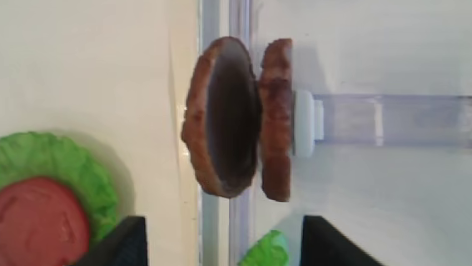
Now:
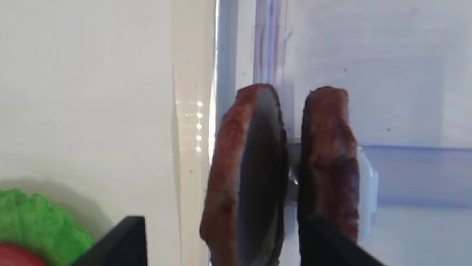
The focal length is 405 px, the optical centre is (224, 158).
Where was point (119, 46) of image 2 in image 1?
[127, 20]
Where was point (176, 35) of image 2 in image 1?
[172, 10]
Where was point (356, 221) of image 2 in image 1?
[288, 124]
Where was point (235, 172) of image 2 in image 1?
[204, 92]
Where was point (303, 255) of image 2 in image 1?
on the gripper
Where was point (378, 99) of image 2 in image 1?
[333, 56]
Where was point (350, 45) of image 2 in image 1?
[309, 13]
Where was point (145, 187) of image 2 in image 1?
[149, 133]
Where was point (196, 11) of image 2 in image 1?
out of view
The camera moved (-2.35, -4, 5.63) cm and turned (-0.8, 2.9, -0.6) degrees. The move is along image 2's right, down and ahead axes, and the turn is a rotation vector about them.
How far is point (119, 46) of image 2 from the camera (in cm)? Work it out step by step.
In image 1: (127, 20)
Lens distortion: small
Without the rotation = (127, 20) rotated by (0.8, -2.9, 0.6) degrees = (106, 11)
Shift in y = 11 - 46 = -35 px
Pixels from centre = 11 - 158 = -147 px
Depth = (focal length · move down - pixels from centre · move ahead) / shift = (405 · (-4) - (-147) · 5.63) / (-35) = (-1620 - (-827.61)) / (-35) = -792.39 / (-35) = 22.6 cm
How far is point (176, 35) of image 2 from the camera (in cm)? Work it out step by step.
In image 1: (172, 10)
Lens distortion: small
Without the rotation = (172, 10) rotated by (0.8, -2.9, 0.6) degrees = (152, 2)
Shift in y = 2 - 35 = -33 px
Pixels from centre = 2 - 158 = -156 px
Depth = (focal length · move down - pixels from centre · move ahead) / shift = (405 · (-4) - (-156) · 5.63) / (-33) = (-1620 - (-878.28)) / (-33) = -741.72 / (-33) = 22.5 cm
